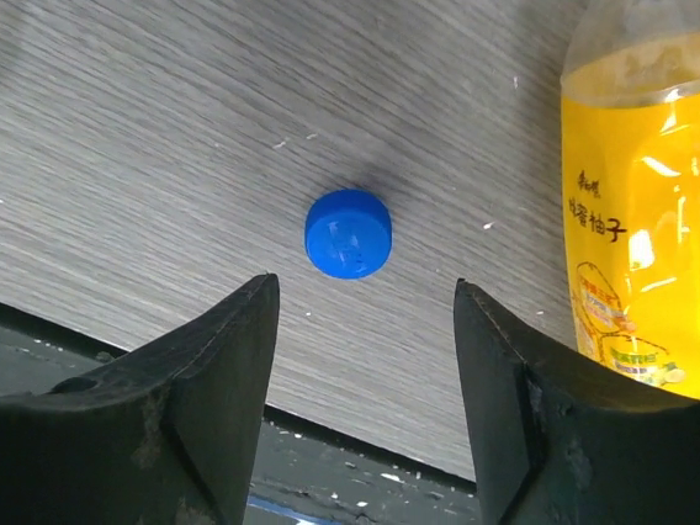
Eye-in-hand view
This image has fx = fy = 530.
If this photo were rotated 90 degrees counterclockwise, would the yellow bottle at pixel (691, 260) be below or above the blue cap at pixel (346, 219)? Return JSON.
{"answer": "above"}

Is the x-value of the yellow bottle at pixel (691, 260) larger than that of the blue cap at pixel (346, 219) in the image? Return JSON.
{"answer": "yes"}

